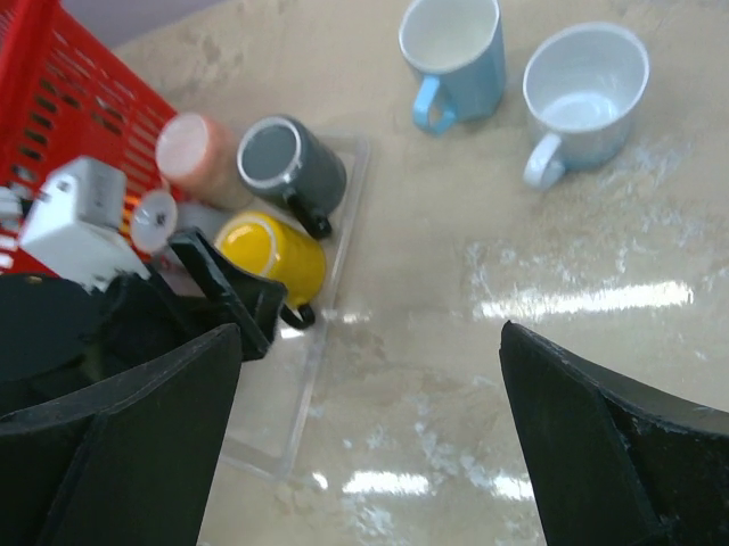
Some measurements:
**Question:** Identify whether the yellow mug near (256, 241) is left or right of the gripper in the image.
A: left
B: right
**Answer:** A

**Question:** Give the distance from the end effector fingertips to the blue-grey mug near (451, 39).
A: 17.4 centimeters
B: 128.8 centimeters
C: 66.0 centimeters
D: 33.9 centimeters
**Answer:** D

**Question:** In the approach direction, what's the distance between the fingertips and the yellow mug near (256, 241)?
A: 10.1 centimeters
B: 45.9 centimeters
C: 98.0 centimeters
D: 21.5 centimeters
**Answer:** D

